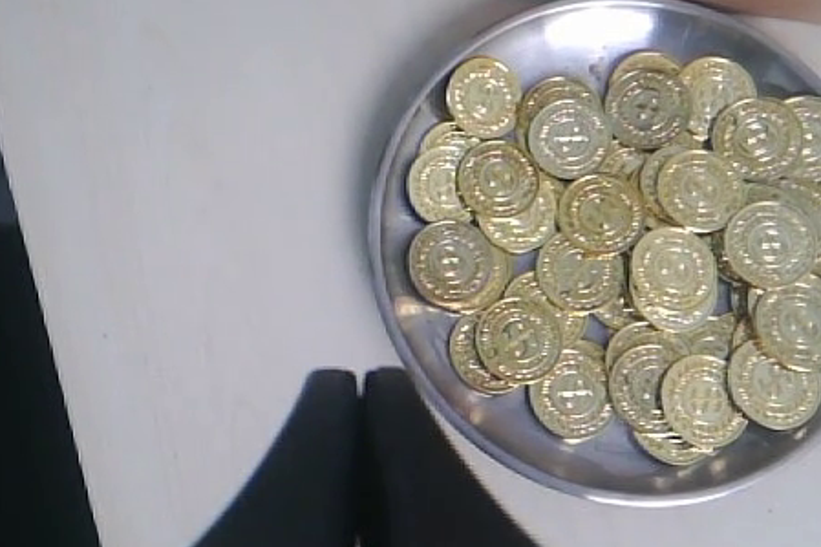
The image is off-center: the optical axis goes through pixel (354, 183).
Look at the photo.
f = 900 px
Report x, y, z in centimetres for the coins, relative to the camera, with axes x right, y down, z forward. (11.2, 1.8, 36.4)
